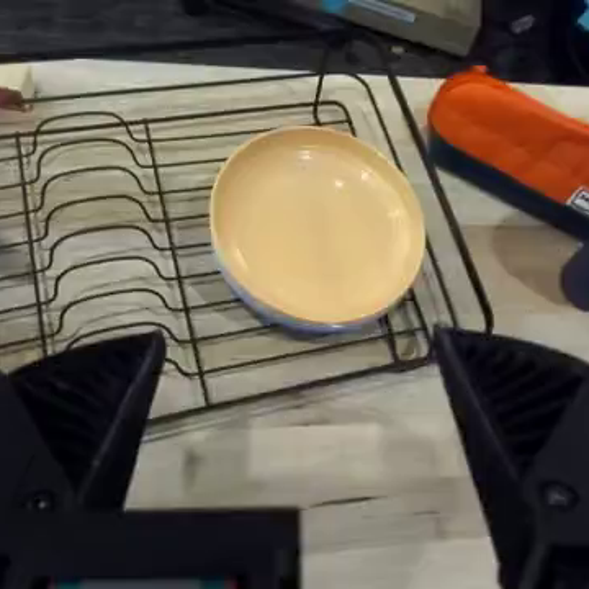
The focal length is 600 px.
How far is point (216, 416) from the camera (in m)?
0.465
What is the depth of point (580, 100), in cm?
66.6
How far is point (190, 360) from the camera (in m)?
0.476
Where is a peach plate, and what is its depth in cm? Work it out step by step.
Location: (316, 228)
Opposite edges: (211, 242), (422, 215)
Size in pixels = √((422 − 211)² + (242 − 215)²) = 213 px
Actual size ≈ 17.6 cm
Depth = focal length × actual size / size in pixels = 600 × 17.6 / 213 = 49.6 cm
